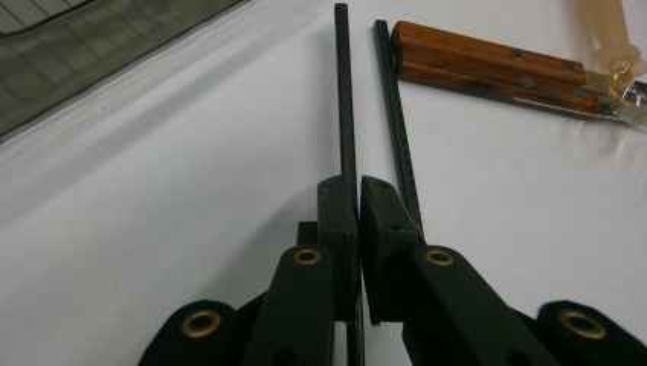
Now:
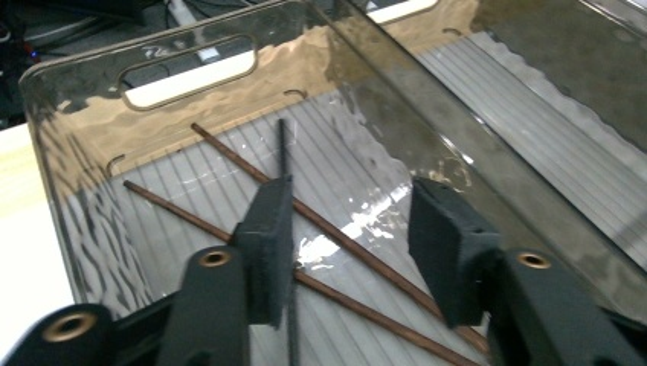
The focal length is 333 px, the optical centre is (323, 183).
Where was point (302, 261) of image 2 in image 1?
out of view
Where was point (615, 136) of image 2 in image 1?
out of view
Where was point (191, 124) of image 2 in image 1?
out of view
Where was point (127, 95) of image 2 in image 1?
out of view
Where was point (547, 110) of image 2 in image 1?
out of view
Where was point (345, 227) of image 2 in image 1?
out of view
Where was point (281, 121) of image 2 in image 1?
out of view
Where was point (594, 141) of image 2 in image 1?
out of view
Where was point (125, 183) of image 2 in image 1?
out of view
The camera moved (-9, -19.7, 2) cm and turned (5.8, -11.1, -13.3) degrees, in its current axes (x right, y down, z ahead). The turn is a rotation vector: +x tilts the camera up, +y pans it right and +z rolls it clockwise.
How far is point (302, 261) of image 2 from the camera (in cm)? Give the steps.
In image 1: out of view, so can't triangulate
Depth by eye ≈ 19.3 cm
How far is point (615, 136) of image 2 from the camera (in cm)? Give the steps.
In image 1: out of view, so can't triangulate
Depth by eye ≈ 25.3 cm
